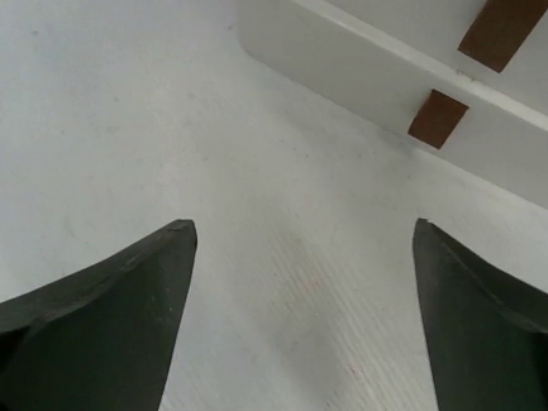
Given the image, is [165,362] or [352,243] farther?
[352,243]

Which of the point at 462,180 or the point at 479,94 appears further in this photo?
the point at 462,180

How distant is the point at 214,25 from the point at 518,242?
9.04 inches

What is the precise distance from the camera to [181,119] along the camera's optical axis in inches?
11.72

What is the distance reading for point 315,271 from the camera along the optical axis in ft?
0.907

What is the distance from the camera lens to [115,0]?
31.7cm

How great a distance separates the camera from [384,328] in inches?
10.60

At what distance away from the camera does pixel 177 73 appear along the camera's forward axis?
0.305 metres

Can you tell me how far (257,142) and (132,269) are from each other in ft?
0.642

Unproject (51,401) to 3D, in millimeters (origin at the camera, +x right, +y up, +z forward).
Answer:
(-33, -29, 78)

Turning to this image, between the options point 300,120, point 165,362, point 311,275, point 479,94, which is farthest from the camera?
point 300,120

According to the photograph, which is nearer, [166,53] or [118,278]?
[118,278]

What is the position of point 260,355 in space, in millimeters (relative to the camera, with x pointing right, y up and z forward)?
(-7, -79, 265)

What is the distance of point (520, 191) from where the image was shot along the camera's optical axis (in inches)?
11.03

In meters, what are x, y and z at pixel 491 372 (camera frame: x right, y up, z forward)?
(0.037, -0.029, 0.082)

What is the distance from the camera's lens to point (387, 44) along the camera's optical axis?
0.207 metres

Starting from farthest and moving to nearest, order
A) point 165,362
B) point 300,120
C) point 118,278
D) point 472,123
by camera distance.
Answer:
point 300,120 > point 472,123 > point 165,362 > point 118,278

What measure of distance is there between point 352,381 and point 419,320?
0.161 ft

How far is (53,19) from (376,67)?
0.683ft

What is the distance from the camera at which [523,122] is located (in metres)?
0.204

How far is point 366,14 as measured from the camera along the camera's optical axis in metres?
0.198

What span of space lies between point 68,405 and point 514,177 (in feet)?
0.827

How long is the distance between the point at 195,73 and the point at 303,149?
0.081 m
